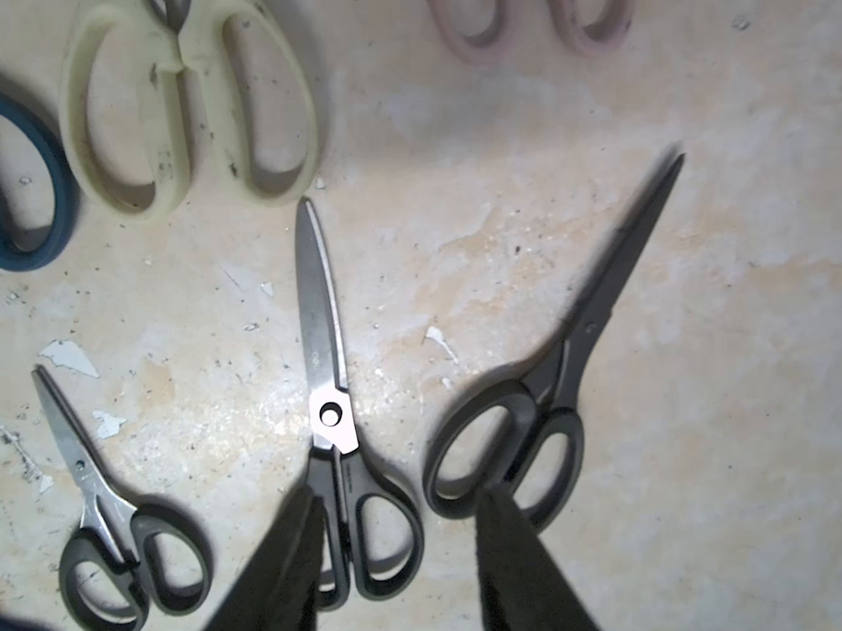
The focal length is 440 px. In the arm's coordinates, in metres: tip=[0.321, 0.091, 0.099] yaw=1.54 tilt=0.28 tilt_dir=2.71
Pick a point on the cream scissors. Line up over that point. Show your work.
Cream scissors: at (175, 65)
Going straight down, the gripper lands at: (360, 341)
Error right in the picture ~ -0.063 m
Error up in the picture ~ 0.097 m
Picture right, in the arm's axes = (cos(yaw), sin(yaw)) = (cos(1.54), sin(1.54)) = (0.031, 1.000)
Picture up, in the arm's axes = (-sin(yaw), cos(yaw)) = (-1.000, 0.031)
Move = error right * picture right + error up * picture up = -0.063 * (0.031, 1.000) + 0.097 * (-1.000, 0.031) = (-0.099, -0.060) m
New position = tip + move = (0.321, 0.091) + (-0.099, -0.060) = (0.222, 0.031) m
Length of the move = sqrt((-0.099)**2 + (-0.060)**2) = 0.116 m
Lined up already (within 0.02 m)? 0.116 >= 0.02, so no
